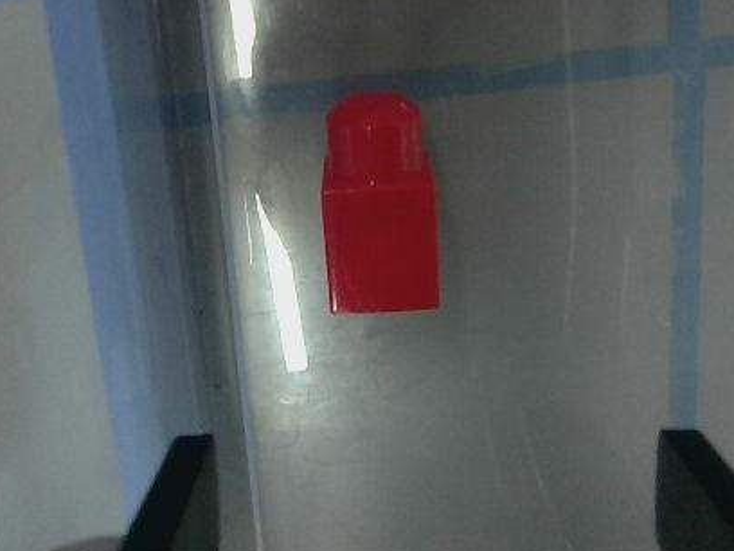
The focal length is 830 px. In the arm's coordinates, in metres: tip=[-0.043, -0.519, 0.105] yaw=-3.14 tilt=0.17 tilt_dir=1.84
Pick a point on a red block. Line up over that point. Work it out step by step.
Red block: at (382, 225)
Going straight down, the gripper lands at: (403, 302)
Error right in the picture ≈ -0.005 m
Error up in the picture ≈ 0.022 m
Picture right, in the arm's axes = (cos(yaw), sin(yaw)) = (cos(-3.14), sin(-3.14)) = (-1.000, -0.002)
Picture up, in the arm's axes = (-sin(yaw), cos(yaw)) = (0.002, -1.000)
Move = error right × picture right + error up × picture up = -0.005 × (-1.000, -0.002) + 0.022 × (0.002, -1.000) = (0.005, -0.022) m
Target = tip + move = (-0.043, -0.519) + (0.005, -0.022) = (-0.038, -0.541) m
Length of the move = √(0.005² + (-0.022)²) = 0.023 m
Lined up already (within 0.02 m)? 0.023 ≥ 0.02, so no
